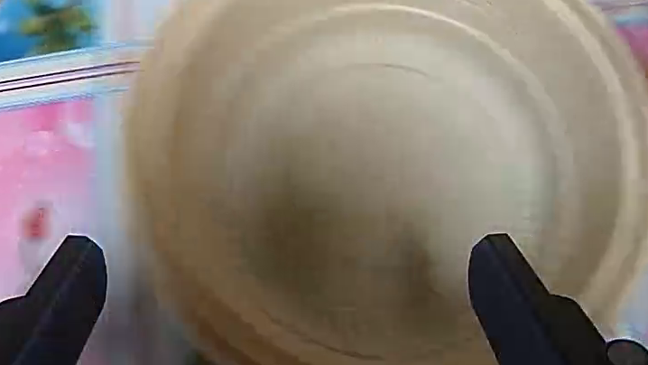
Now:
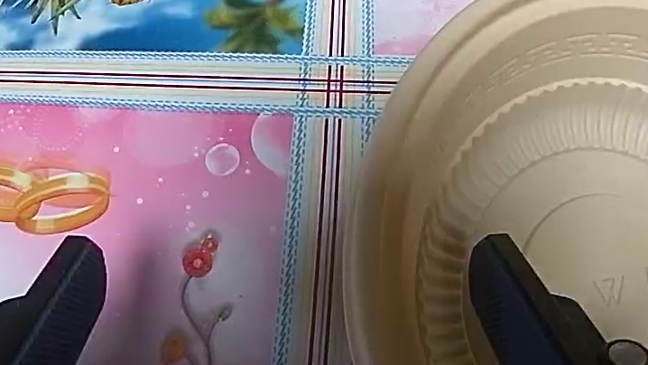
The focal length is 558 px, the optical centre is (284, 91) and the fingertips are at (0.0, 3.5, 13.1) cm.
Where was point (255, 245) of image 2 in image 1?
[77, 207]
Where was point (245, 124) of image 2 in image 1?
[55, 111]
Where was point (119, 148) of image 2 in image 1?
out of view
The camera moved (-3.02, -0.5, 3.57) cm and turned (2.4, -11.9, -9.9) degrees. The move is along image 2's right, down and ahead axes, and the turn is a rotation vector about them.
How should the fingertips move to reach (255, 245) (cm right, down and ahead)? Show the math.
Same point in image 1: (77, 207)
Lens distortion: too large to triangulate
Depth by eye ~ 14.4 cm
Right of the camera = (x - centre x) * depth / focal length = (255 - 284) * 14.4 / 558 = -0.7 cm
Down from the camera = (y - centre y) * depth / focal length = (245 - 91) * 14.4 / 558 = 4.0 cm
From the fingertips = (right, down, depth) - fingertips = (-0.7, 4.0, 14.4) - (0.0, 3.5, 13.1) = (-0.7, 0.5, 1.3) cm
Would the fingertips close on that exact spot? maybe
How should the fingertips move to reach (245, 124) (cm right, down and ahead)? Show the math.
Same point in image 1: (55, 111)
Lens distortion: too large to triangulate
Depth by eye ~ 16.5 cm
Right of the camera = (x - centre x) * depth / focal length = (245 - 284) * 16.5 / 558 = -1.2 cm
Down from the camera = (y - centre y) * depth / focal length = (124 - 91) * 16.5 / 558 = 1.0 cm
From the fingertips = (right, down, depth) - fingertips = (-1.2, 1.0, 16.5) - (0.0, 3.5, 13.1) = (-1.2, -2.5, 3.4) cm
Would the fingertips close on that exact spot? no
